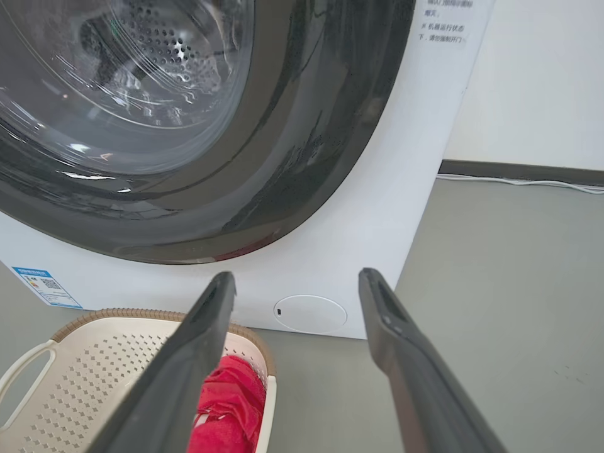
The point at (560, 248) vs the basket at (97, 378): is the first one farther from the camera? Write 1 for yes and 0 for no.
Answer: 1
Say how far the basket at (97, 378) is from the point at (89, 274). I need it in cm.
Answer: approx. 14.9cm
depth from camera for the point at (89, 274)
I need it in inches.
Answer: approx. 17.0in
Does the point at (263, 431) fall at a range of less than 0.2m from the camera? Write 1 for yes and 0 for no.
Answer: 0
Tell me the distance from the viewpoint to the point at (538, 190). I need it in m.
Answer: approx. 0.761m
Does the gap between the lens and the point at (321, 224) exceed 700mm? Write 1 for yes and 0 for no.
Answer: 0
